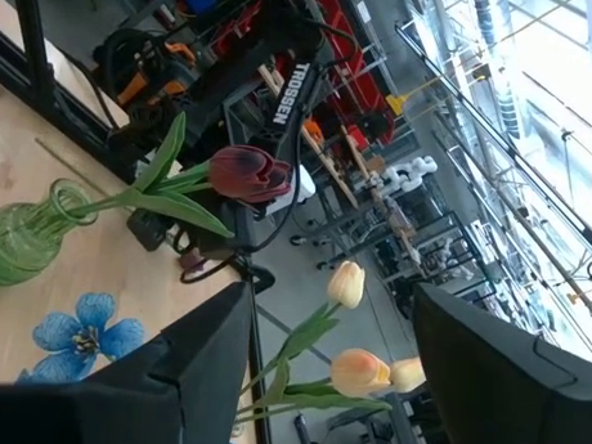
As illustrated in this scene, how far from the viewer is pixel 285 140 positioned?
54.2cm

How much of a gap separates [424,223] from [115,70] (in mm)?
4537

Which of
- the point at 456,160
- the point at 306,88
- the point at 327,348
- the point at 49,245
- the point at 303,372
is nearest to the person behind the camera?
the point at 49,245

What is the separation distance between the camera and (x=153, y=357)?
2.51 inches

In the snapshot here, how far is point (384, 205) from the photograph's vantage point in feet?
13.356

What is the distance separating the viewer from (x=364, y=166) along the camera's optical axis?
4381mm

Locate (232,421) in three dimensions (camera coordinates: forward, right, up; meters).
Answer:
(0.088, -0.014, -0.043)

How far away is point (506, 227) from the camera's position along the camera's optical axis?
18.397ft

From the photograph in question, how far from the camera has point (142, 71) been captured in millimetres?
2007

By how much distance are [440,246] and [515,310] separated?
4.174ft

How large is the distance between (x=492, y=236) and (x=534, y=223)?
53.4 cm

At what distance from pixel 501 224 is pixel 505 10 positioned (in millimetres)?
2648

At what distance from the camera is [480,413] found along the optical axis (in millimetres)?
74

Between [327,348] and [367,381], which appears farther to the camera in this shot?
[327,348]

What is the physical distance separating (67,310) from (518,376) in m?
0.516

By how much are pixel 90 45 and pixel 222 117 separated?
906 millimetres

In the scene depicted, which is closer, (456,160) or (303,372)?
(303,372)

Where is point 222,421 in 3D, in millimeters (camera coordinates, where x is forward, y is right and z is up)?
(79, -14, -38)

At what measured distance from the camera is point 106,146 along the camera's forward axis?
670mm

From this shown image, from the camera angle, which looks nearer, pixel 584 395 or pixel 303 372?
pixel 584 395

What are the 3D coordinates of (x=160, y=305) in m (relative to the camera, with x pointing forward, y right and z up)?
(0.625, -0.205, -0.126)

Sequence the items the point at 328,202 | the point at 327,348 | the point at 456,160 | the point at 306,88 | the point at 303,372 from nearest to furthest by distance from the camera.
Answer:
1. the point at 306,88
2. the point at 303,372
3. the point at 327,348
4. the point at 328,202
5. the point at 456,160

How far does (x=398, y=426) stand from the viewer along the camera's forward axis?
2.687 metres
